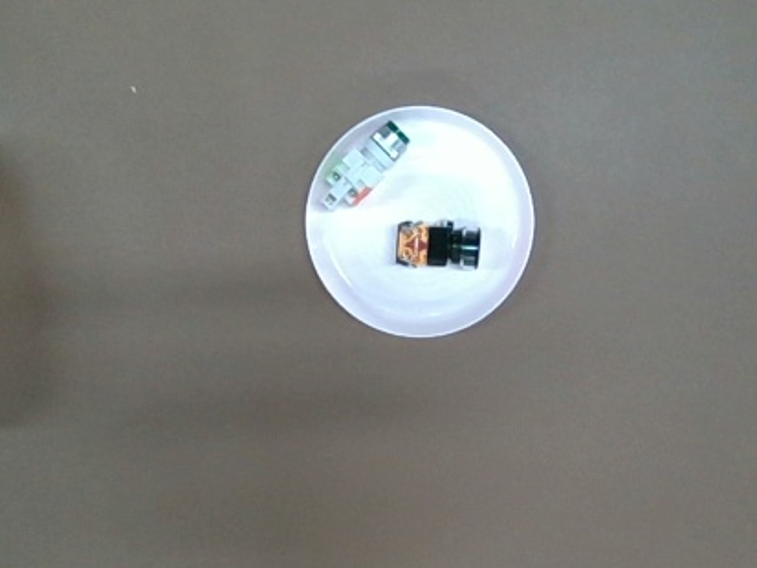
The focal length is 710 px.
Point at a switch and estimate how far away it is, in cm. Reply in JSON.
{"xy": [435, 244], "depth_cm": 56.4}
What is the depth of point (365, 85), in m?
0.566
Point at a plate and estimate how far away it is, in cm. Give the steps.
Location: (431, 312)
Endpoints: (419, 107), (419, 338)
Size in pixels = 338 - 107 = 231 px
Actual size ≈ 18.5 cm
Distance = focal length · actual size / size in pixels = 710 · 18.5 / 231 = 56.9 cm
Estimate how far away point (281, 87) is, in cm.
56.9
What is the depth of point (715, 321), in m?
0.598
